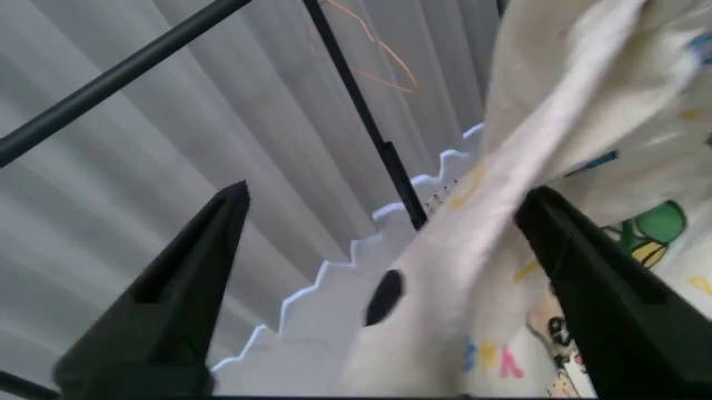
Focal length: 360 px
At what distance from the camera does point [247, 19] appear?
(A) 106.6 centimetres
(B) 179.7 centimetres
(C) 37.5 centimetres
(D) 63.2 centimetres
(A)
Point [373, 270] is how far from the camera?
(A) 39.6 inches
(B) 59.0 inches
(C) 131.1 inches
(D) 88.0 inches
(B)
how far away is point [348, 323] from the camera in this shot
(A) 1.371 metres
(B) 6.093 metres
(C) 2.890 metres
(A)
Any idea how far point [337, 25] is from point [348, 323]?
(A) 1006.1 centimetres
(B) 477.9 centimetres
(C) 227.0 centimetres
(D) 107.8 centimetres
(D)
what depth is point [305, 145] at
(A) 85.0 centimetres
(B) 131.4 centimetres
(B)
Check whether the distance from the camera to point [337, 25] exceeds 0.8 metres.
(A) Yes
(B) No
(A)
